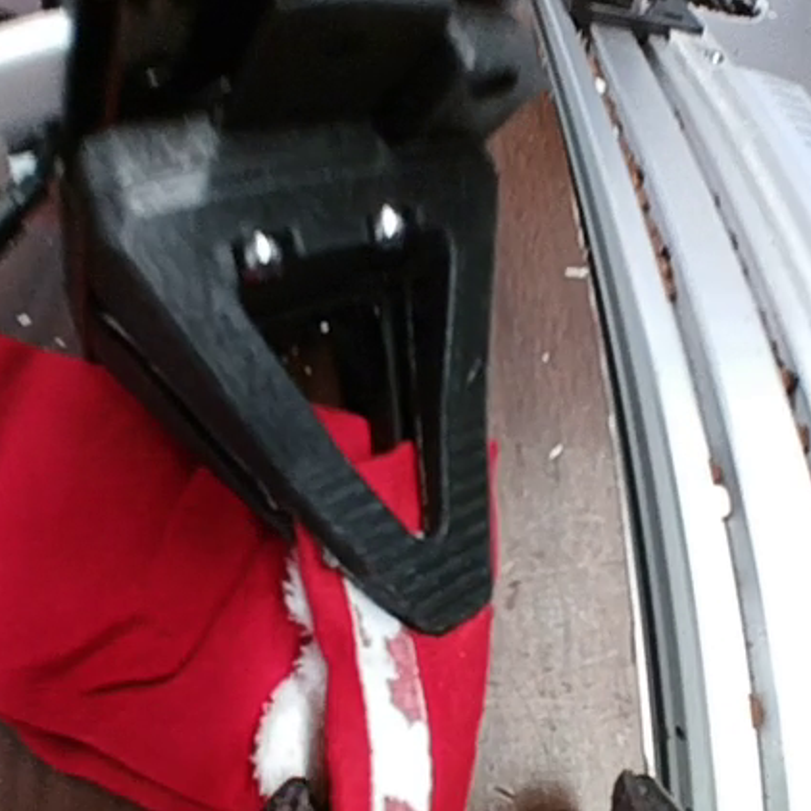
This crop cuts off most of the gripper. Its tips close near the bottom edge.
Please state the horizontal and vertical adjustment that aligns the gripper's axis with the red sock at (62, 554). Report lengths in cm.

8.1 centimeters left / 2.5 centimeters up.

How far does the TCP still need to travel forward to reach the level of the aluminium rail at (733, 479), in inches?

Roughly 2.8 inches.

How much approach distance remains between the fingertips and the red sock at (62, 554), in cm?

Roughly 3.1 centimeters.

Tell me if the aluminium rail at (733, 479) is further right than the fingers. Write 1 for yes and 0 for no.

1

